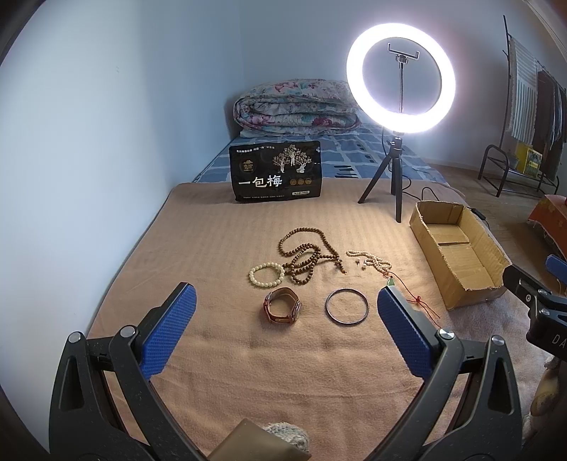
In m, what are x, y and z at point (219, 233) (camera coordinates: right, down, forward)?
(-0.150, 0.023, 0.490)

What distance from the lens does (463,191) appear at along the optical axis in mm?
1252

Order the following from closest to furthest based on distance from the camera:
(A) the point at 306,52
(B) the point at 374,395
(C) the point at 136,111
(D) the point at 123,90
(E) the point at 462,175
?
(B) the point at 374,395 → (D) the point at 123,90 → (C) the point at 136,111 → (A) the point at 306,52 → (E) the point at 462,175

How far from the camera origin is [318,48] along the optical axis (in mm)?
1219

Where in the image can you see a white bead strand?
(382, 264)

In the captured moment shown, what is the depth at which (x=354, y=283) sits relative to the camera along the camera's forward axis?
36.0cm

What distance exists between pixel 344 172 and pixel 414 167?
13.46 inches

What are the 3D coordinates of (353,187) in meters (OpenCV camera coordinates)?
(0.208, -0.111, 0.636)

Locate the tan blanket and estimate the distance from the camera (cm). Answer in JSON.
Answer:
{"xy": [220, 248], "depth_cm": 44.9}

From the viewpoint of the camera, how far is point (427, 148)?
5.220ft

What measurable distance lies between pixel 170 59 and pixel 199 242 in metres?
0.641

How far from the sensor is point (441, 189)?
0.617 metres

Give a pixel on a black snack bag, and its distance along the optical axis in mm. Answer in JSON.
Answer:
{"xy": [276, 172], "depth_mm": 557}

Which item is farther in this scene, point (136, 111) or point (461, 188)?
point (461, 188)

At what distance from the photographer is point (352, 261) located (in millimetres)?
403

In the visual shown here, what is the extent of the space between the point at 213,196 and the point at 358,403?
609 mm

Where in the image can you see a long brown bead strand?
[307,254]

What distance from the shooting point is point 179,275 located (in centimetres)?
39.0

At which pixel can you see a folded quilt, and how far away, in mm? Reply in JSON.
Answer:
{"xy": [294, 108], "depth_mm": 1088}

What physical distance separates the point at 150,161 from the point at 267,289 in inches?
19.51

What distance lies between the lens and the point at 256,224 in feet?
1.679

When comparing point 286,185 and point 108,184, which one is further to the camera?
point 286,185

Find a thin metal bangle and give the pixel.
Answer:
(347, 306)
